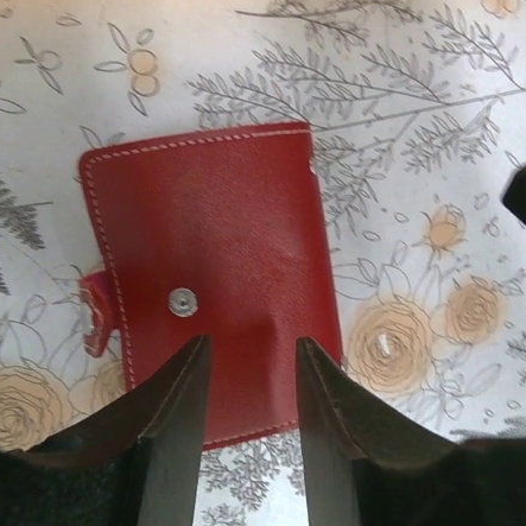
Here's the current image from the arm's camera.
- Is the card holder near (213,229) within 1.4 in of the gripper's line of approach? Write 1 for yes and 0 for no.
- 1
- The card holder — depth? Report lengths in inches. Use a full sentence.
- The range from the camera to the card holder is 6.6 in.
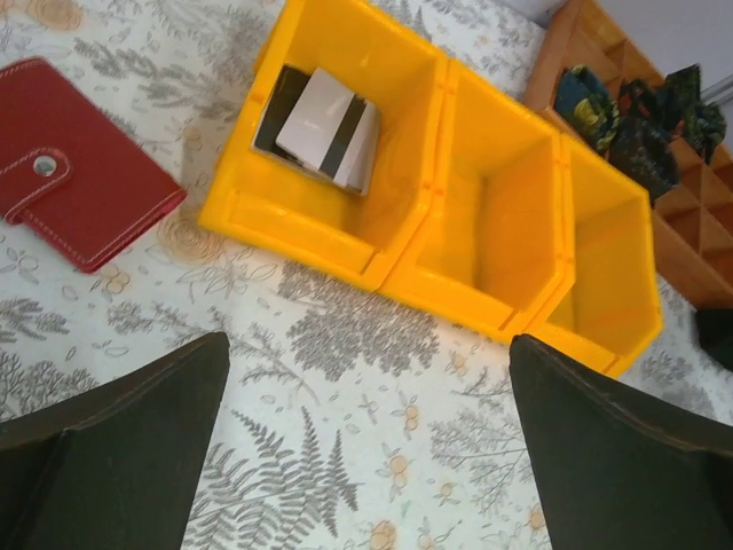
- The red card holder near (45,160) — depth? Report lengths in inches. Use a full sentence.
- The range from the camera to the red card holder near (45,160) is 9.7 in.
